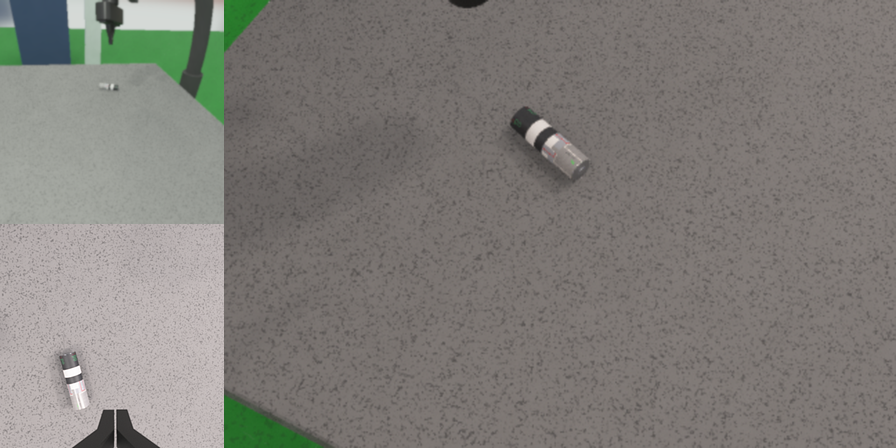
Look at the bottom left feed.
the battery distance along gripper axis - 13.7 cm
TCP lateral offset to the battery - 4.9 cm left
